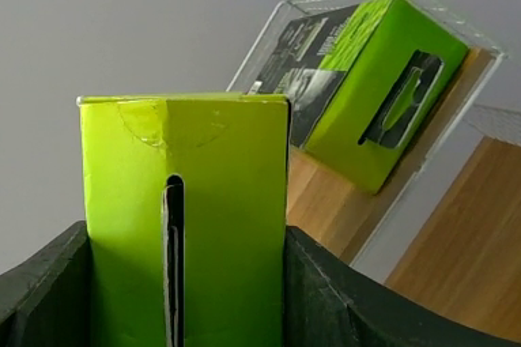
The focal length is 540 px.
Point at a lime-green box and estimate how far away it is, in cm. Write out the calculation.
Position in the image: (185, 170)
Opposite edges: (93, 291), (280, 291)
Size in the image = 280 - 93 = 187 px
Actual size ~ 4.6 cm
Distance from the camera = focal length * actual size / size in the image = 540 * 4.6 / 187 = 13.3 cm
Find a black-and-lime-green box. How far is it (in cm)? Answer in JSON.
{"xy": [363, 68], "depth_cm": 28.7}
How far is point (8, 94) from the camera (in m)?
0.506
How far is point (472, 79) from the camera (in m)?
0.289
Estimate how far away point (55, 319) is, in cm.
10.6
